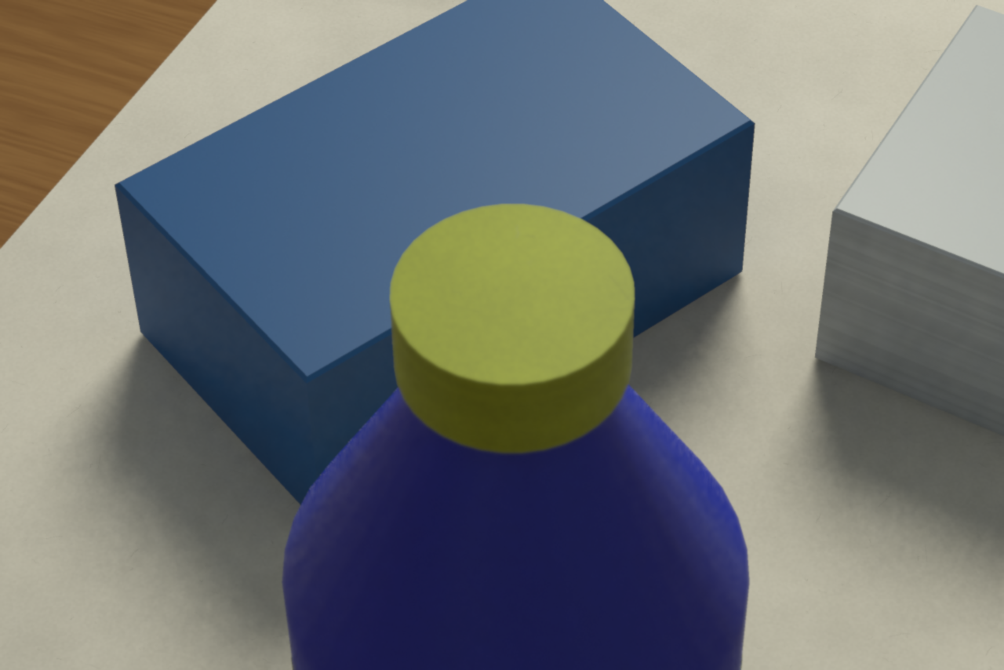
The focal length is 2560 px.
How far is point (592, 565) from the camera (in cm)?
32.6
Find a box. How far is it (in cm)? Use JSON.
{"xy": [397, 156], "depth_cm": 52.7}
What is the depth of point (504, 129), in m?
0.532
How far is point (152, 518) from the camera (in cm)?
52.5
